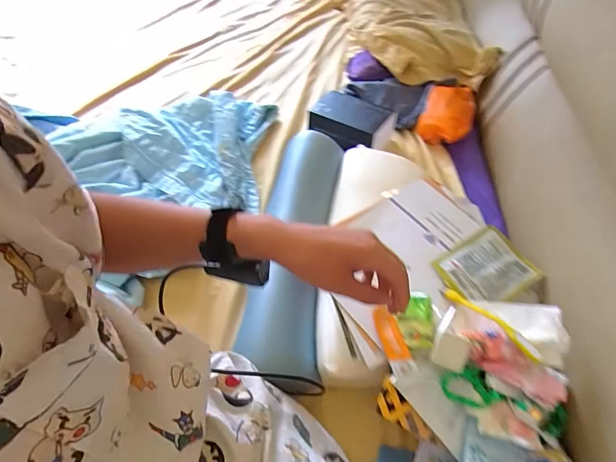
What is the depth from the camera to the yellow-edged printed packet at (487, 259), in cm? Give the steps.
Edge pixels: (445, 285), (509, 242)
True size parallel to the image plane ~ 12.4 cm
Size in pixels = sqrt((509 - 445)**2 + (285 - 242)**2) = 77 px
Focal length ~ 390 px
Distance = focal length * true size / size in pixels = 390 * 12.4 / 77 = 62.8 cm
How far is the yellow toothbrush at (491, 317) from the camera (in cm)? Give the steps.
Edge pixels: (445, 288), (539, 355)
True size parallel to the image plane ~ 16.4 cm
Size in pixels = sqrt((539 - 445)**2 + (355 - 288)**2) = 115 px
Distance = focal length * true size / size in pixels = 390 * 16.4 / 115 = 55.6 cm
